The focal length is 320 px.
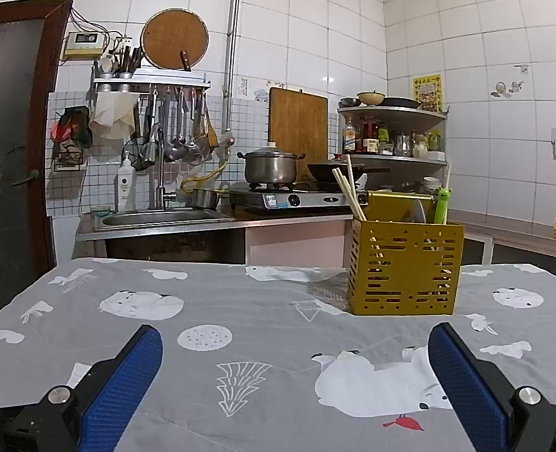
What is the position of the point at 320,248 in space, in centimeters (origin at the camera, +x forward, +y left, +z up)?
(149.1, -19.5, -10.5)

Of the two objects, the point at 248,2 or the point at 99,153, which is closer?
the point at 99,153

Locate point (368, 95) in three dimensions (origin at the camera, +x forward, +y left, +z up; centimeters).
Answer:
(190.1, -56.9, 83.8)

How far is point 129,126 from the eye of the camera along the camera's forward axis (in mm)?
1340

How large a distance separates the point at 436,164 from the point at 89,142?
2.077 metres

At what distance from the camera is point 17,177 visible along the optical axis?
117.3 cm

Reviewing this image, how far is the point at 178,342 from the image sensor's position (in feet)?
1.073

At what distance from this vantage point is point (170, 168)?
1531 mm

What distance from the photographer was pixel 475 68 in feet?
5.494

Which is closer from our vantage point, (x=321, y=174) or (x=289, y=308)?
(x=289, y=308)

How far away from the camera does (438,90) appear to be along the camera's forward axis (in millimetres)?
1955

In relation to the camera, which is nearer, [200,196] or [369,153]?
[200,196]

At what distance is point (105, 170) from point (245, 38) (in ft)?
3.521

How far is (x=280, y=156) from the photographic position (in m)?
1.454

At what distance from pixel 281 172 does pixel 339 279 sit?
988 mm

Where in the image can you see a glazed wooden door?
(4, 154)

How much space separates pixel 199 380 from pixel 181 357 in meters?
0.045

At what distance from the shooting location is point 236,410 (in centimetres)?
23.0
